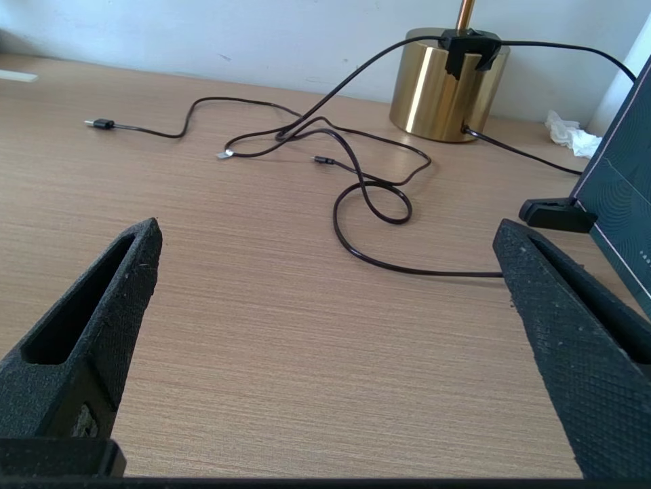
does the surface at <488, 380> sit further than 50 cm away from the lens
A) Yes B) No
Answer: B
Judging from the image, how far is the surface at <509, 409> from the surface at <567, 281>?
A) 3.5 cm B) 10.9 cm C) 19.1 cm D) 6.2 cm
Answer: C
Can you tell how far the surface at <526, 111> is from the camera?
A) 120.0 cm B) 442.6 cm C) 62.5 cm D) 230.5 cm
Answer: C
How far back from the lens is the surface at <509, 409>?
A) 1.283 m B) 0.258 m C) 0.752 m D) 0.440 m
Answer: B
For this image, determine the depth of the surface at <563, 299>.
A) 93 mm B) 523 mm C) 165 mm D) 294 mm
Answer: A
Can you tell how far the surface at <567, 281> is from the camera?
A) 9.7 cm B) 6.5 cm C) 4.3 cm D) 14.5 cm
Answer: A
